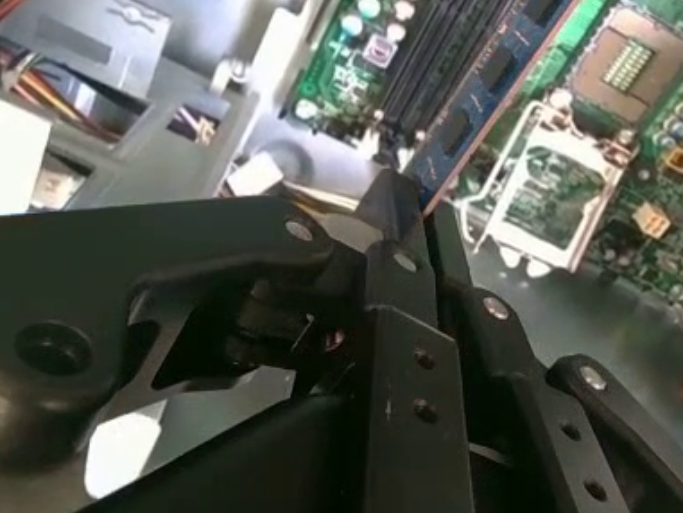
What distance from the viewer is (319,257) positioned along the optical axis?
107mm

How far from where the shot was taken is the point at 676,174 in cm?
31.2

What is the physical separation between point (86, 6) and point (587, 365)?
0.21 m

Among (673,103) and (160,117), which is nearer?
(160,117)

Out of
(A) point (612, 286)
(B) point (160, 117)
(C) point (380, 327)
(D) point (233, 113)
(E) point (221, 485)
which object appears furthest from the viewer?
(A) point (612, 286)

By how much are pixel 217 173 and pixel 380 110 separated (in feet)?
0.29

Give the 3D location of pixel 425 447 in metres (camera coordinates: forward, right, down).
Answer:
(0.076, 0.009, 0.020)

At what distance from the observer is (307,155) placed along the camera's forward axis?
0.33 meters

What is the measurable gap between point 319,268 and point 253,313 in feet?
0.04

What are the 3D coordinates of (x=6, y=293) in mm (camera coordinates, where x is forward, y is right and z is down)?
(73, -34, 4)

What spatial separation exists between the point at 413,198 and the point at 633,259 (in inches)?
8.80

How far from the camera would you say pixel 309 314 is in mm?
110

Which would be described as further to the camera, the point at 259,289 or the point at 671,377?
the point at 671,377

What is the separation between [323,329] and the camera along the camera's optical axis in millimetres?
111

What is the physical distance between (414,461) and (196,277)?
0.04 m

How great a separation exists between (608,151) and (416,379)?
24.8 centimetres

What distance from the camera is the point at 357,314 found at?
0.336ft

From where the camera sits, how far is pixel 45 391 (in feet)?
0.22

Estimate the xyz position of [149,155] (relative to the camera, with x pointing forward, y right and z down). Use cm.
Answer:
(23.6, -6.3, -3.3)

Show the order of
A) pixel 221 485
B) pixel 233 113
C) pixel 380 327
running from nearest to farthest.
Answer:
pixel 221 485 < pixel 380 327 < pixel 233 113

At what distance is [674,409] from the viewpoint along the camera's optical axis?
278mm

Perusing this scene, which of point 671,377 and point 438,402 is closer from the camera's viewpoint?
point 438,402

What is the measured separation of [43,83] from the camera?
290 millimetres
